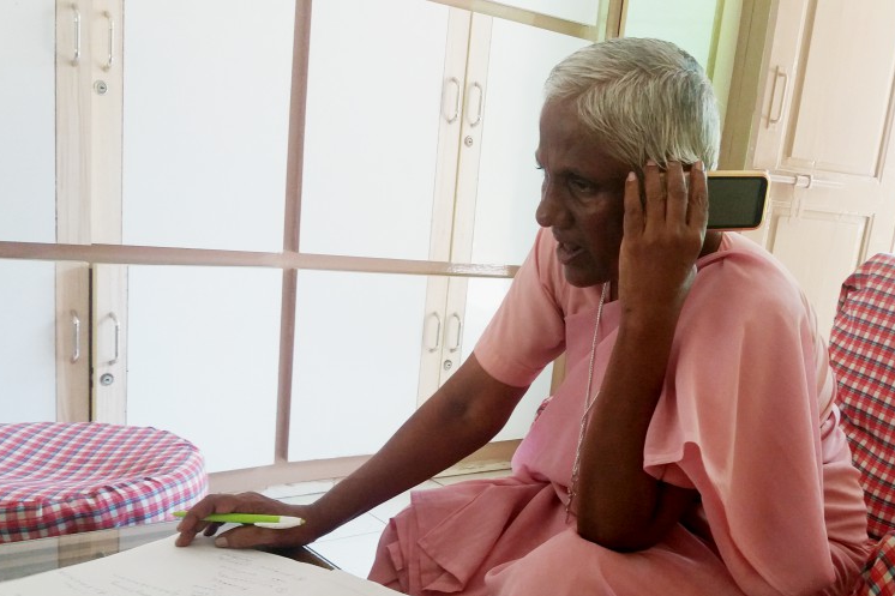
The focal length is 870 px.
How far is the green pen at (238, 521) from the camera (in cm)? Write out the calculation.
Edge pixels: (173, 514), (304, 522)
True size parallel to the image plane ≈ 13.7 cm
Size in pixels = √((304 - 173)² + (522 - 514)²) = 131 px
Distance from the camera = focal length × true size / size in pixels = 870 × 13.7 / 131 = 91.0 cm
